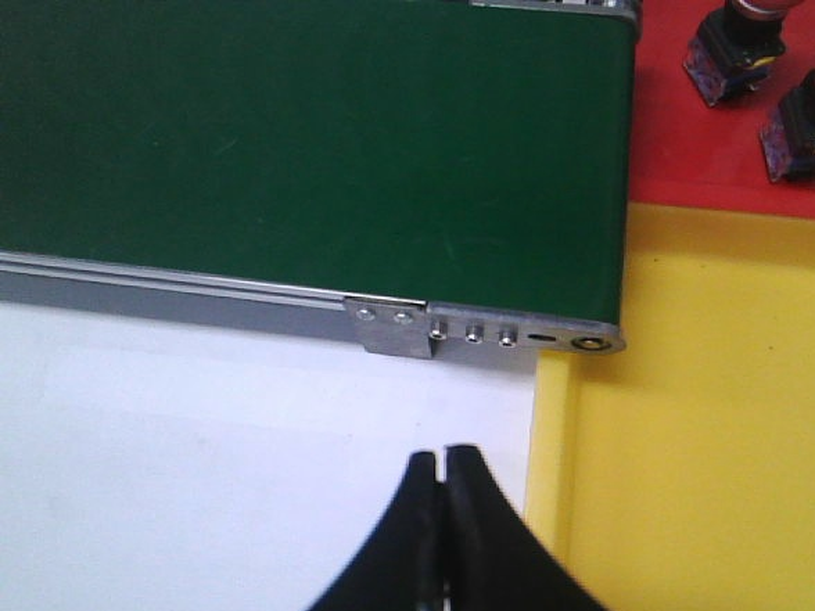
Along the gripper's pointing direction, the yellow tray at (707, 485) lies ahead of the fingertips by 16.4 cm.
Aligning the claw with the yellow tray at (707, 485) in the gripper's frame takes 11.6 cm right and 10.8 cm down.
